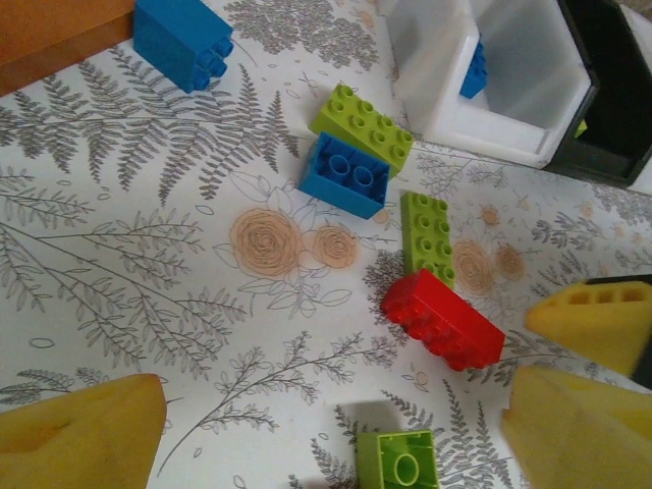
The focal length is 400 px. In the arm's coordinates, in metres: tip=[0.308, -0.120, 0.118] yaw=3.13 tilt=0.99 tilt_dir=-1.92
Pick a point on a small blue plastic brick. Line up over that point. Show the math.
Small blue plastic brick: pixel (181, 36)
Spot straight below the gripper: (233, 413)
Offset right in the image ≈ -0.053 m
Offset up in the image ≈ 0.172 m
Image right, in the arm's axes = (cos(yaw), sin(yaw)) = (cos(3.13), sin(3.13)) = (-1.000, 0.012)
Image up, in the arm's axes = (-sin(yaw), cos(yaw)) = (-0.012, -1.000)
Move = offset right * image right + offset up * image up = -0.053 * (-1.000, 0.012) + 0.172 * (-0.012, -1.000) = (0.051, -0.173) m
New position = tip + move = (0.308, -0.120) + (0.051, -0.173) = (0.359, -0.293) m
Distance to move = sqrt(0.051^2 + (-0.173)^2) = 0.180 m
Lined up to begin with (within 0.02 m)? 0.180 >= 0.02, so no
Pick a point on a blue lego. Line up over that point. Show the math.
Blue lego: pixel (474, 84)
Spot straight below the gripper: (233, 413)
Offset right in the image ≈ 0.171 m
Offset up in the image ≈ 0.257 m
Image right, in the arm's axes = (cos(yaw), sin(yaw)) = (cos(3.13), sin(3.13)) = (-1.000, 0.012)
Image up, in the arm's axes = (-sin(yaw), cos(yaw)) = (-0.012, -1.000)
Move = offset right * image right + offset up * image up = 0.171 * (-1.000, 0.012) + 0.257 * (-0.012, -1.000) = (-0.174, -0.255) m
New position = tip + move = (0.308, -0.120) + (-0.174, -0.255) = (0.134, -0.375) m
Distance to move = sqrt((-0.174)^2 + (-0.255)^2) = 0.309 m
Lined up to begin with (within 0.02 m)? 0.309 >= 0.02, so no
